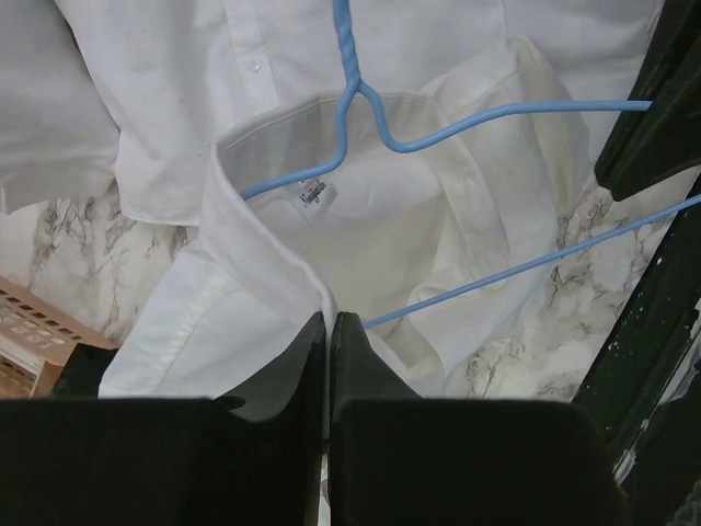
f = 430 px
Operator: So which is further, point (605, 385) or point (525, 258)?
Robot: point (605, 385)
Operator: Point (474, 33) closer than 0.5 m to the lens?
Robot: yes
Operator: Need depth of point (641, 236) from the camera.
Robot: 0.400 m
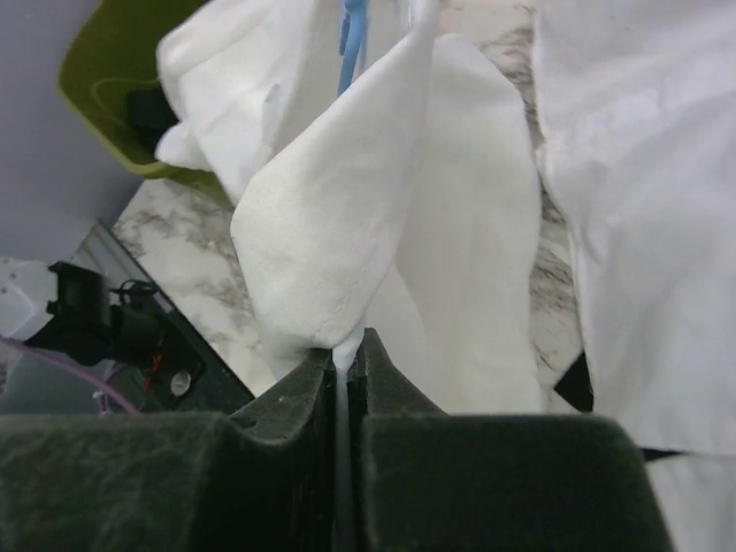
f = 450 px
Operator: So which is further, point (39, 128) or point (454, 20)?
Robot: point (39, 128)
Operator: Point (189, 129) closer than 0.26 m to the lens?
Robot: no
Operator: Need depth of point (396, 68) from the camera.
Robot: 0.125 m
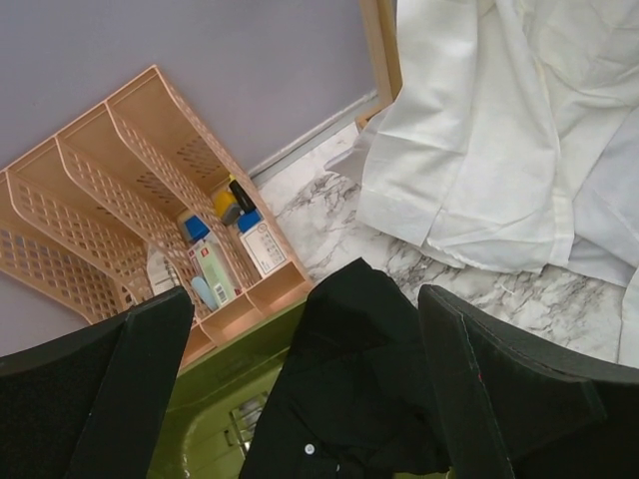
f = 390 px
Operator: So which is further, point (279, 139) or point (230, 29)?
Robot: point (279, 139)
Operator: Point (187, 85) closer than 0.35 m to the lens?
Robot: no
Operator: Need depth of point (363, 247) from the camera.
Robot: 0.633 m
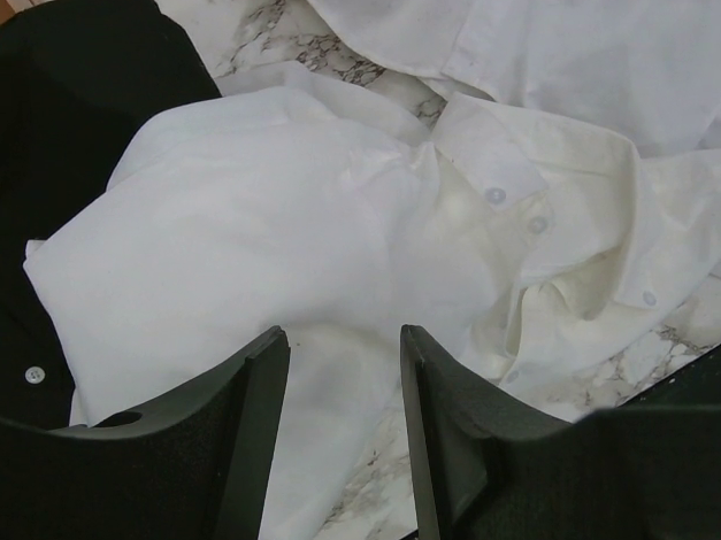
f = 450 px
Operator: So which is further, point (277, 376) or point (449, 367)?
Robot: point (277, 376)
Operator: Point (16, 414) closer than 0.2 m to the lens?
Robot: no
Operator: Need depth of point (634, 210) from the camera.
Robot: 0.319 m
